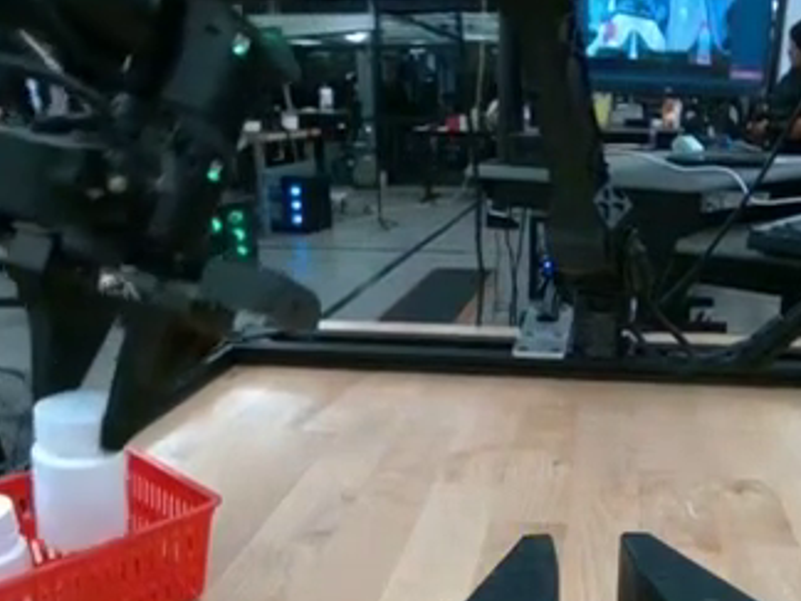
Is the red basket at (95, 592) at a distance of less than 60 cm from the tips of the gripper fingers? (yes/no) yes
